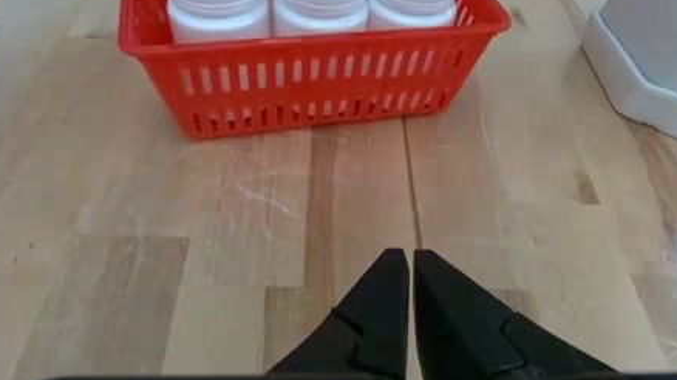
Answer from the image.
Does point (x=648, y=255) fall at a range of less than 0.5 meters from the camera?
Yes
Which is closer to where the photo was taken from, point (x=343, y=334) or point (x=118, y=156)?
Point (x=343, y=334)
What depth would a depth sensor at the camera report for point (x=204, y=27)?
~0.197 meters
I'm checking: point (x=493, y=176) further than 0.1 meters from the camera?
Yes
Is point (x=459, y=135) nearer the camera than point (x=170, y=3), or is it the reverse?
Point (x=170, y=3)
